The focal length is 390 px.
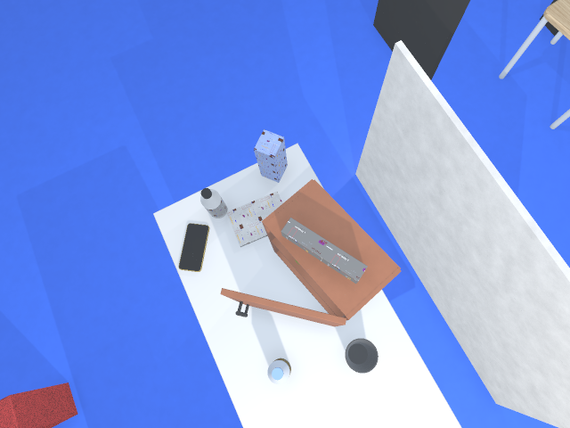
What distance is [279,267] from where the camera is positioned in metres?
1.243

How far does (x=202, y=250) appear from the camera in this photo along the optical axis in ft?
4.147

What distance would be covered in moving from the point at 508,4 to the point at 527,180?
1108 mm

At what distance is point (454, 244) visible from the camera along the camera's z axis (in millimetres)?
1358

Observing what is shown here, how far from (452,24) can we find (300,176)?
40.27 inches

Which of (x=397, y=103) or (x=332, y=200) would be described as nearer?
(x=332, y=200)

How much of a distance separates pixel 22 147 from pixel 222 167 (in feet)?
3.766

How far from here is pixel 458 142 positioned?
1054mm

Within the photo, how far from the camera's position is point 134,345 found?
185.5 centimetres

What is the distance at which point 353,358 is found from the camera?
114.9 cm

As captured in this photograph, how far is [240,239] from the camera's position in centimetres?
126.3

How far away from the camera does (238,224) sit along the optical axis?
1.278m

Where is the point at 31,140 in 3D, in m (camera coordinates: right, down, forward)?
(-1.429, -0.414, 2.208)

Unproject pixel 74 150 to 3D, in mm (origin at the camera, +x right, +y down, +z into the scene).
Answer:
(-1170, -354, 2175)

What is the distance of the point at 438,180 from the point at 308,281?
55.7cm

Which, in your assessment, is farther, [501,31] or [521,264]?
[501,31]

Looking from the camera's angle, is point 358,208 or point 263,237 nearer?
point 263,237
